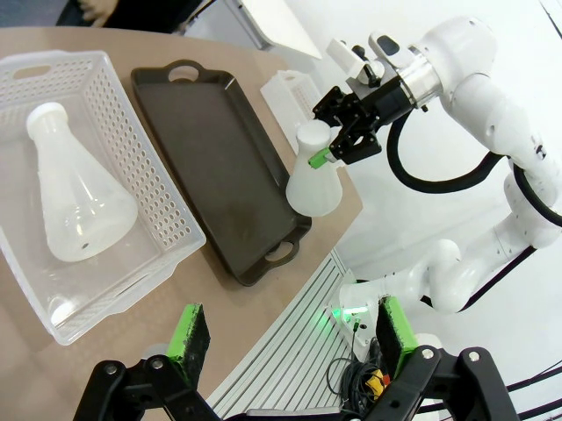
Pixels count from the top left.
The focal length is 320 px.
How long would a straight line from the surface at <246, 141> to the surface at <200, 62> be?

about 0.210 meters

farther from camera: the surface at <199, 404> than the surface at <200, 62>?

nope

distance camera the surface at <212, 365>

about 0.388 meters

